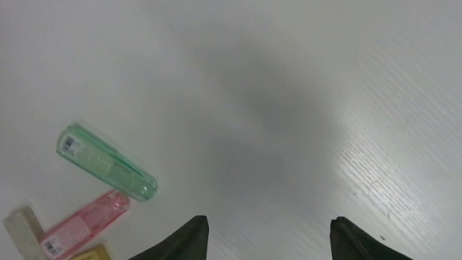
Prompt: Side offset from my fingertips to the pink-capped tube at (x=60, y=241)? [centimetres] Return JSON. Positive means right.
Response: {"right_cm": -17}

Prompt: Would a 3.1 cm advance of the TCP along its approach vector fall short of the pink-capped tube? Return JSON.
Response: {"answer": true}

